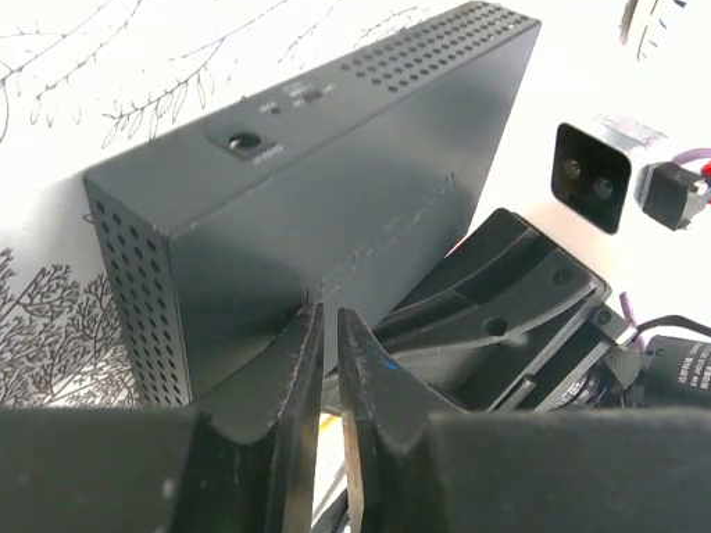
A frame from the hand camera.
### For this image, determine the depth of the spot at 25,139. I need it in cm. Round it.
Maybe 8 cm.

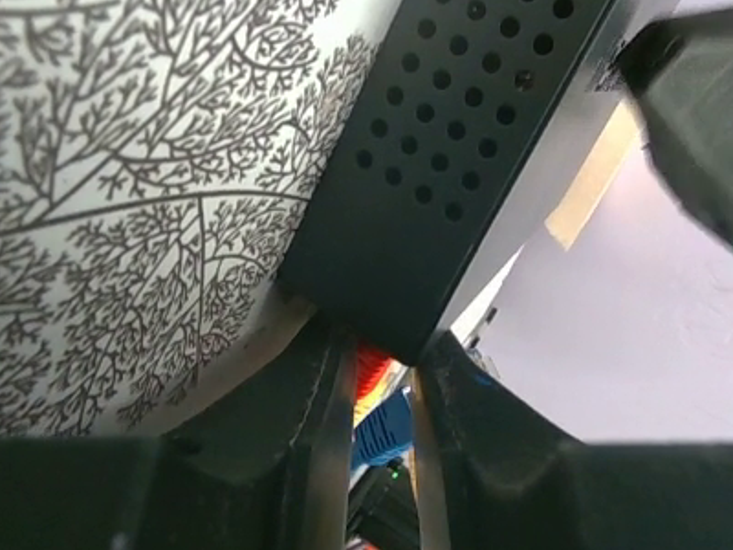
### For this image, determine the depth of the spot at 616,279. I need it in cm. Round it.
Maybe 70 cm.

